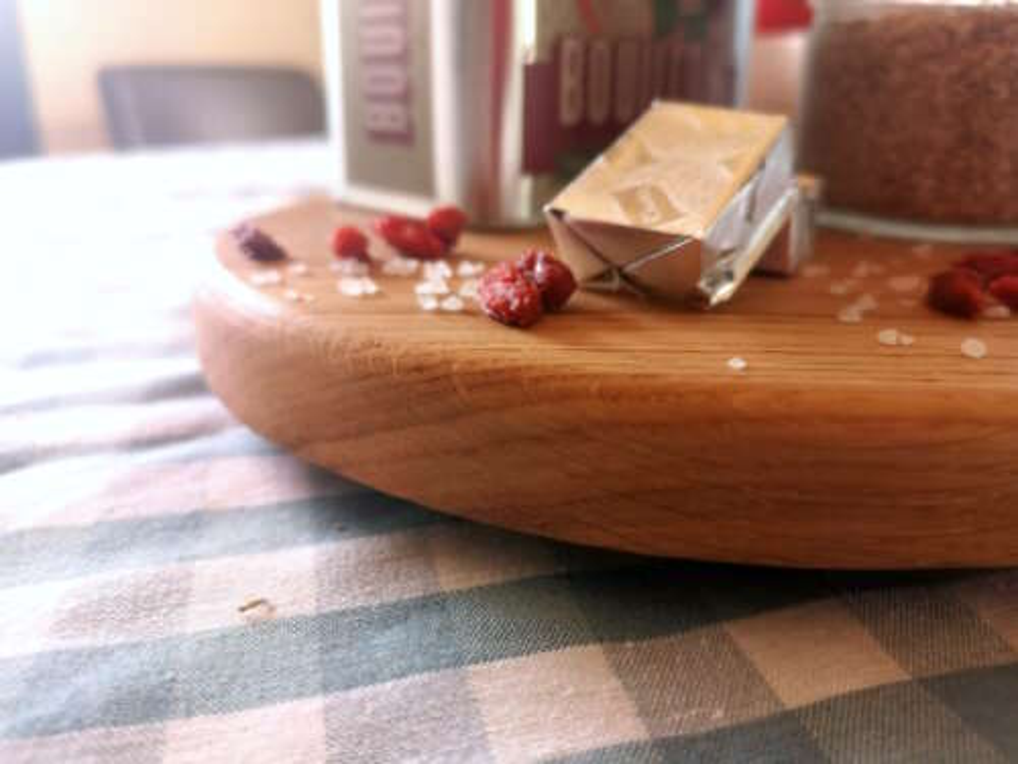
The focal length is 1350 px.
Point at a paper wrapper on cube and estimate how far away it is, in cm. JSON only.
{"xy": [681, 204], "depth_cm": 17.0}
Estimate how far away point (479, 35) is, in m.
0.201
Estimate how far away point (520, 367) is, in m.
0.153
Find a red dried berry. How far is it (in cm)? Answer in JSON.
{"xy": [410, 237], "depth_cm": 19.5}
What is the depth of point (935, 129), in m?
0.201
